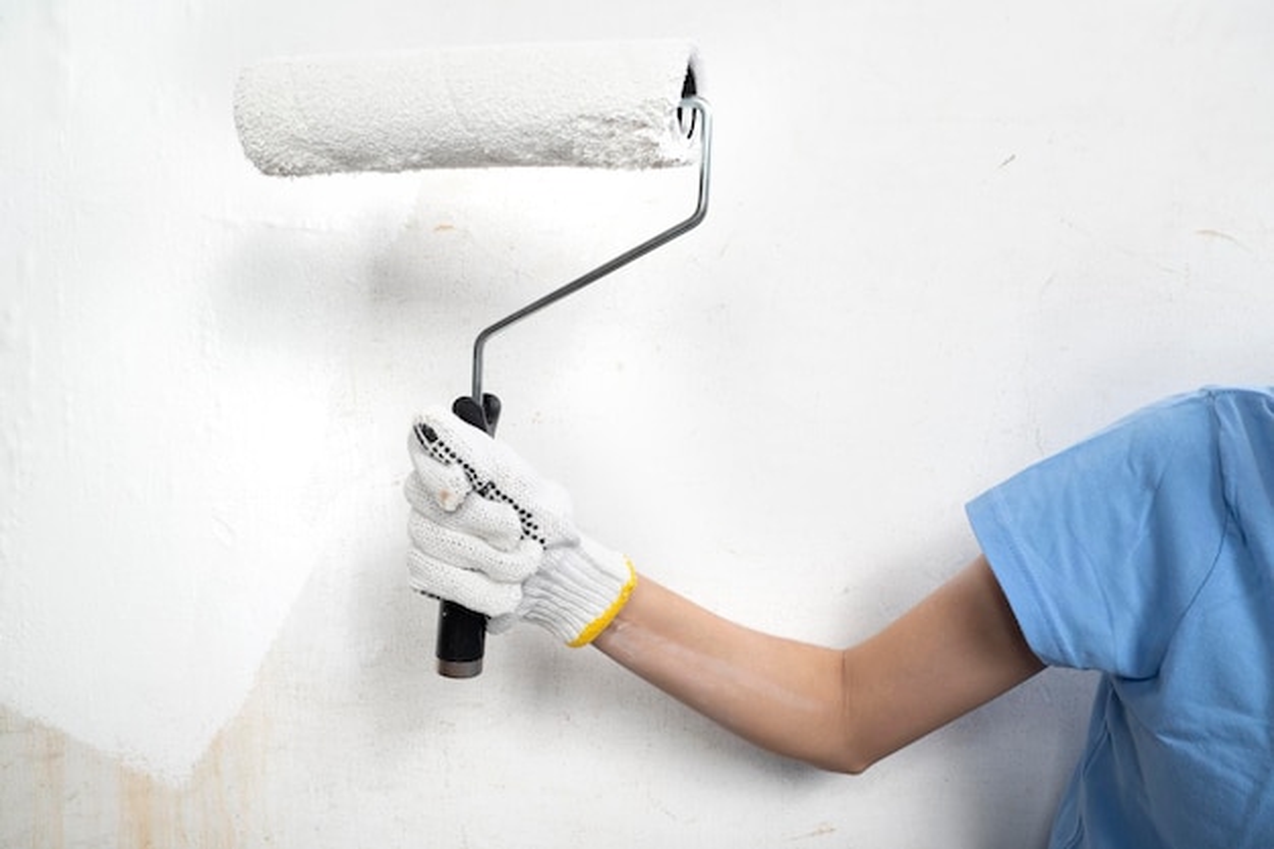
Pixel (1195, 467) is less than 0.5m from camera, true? No.
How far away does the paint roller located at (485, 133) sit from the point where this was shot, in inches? I'd estimate 31.3in.
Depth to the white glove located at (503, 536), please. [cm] Close to 82.0cm.
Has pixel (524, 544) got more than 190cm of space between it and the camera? No.
